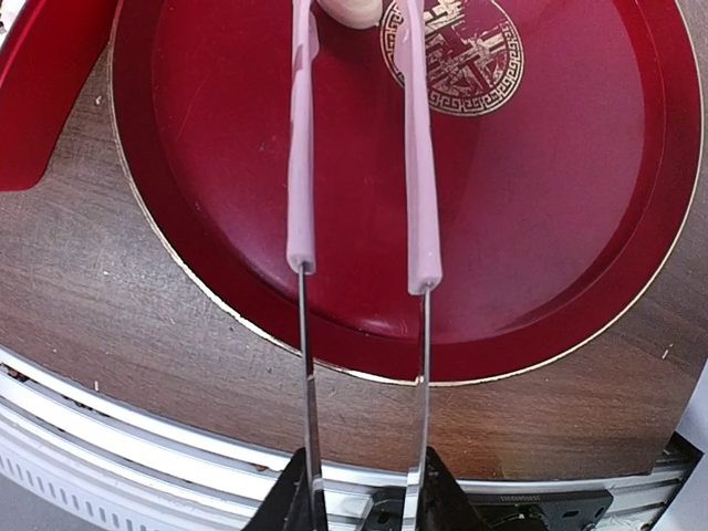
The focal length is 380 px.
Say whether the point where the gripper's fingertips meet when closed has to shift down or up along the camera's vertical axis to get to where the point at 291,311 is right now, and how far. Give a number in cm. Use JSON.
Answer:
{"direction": "up", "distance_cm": 3.4}

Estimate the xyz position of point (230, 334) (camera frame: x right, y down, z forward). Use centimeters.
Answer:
(-6.1, 3.4, 16.9)

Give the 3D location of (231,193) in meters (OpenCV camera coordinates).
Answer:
(-0.055, -0.030, 0.153)

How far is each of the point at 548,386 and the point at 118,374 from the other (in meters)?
0.239

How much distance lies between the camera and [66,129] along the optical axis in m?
0.142

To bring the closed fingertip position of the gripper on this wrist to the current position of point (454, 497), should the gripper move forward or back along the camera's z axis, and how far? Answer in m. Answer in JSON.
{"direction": "back", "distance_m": 0.027}

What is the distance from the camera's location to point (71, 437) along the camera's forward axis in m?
0.172

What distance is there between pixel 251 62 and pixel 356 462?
208 millimetres

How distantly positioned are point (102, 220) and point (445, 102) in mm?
171

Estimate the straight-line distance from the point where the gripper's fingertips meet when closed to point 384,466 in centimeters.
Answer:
11.5

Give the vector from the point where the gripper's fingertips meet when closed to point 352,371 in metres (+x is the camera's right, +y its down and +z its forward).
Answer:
(-0.005, -0.011, 0.054)

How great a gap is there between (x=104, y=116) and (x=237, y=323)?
12.2 centimetres

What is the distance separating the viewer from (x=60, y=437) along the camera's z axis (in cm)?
17.2

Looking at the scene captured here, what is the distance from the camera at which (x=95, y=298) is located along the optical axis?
0.159 m

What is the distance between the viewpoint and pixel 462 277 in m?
0.169

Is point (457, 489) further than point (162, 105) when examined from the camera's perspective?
No

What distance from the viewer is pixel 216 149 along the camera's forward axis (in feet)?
0.490

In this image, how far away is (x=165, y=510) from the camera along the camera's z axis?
182mm

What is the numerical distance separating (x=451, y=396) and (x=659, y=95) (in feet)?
0.706

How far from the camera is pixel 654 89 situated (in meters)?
0.158

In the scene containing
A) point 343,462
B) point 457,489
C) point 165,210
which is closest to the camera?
point 457,489

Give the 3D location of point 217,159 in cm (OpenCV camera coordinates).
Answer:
(-6.1, -4.4, 15.0)

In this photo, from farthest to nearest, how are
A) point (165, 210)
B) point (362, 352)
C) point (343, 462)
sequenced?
point (343, 462)
point (362, 352)
point (165, 210)

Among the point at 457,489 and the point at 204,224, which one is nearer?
the point at 457,489

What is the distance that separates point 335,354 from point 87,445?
18.0cm

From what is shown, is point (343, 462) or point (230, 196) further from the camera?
point (343, 462)

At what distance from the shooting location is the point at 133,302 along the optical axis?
6.37 inches
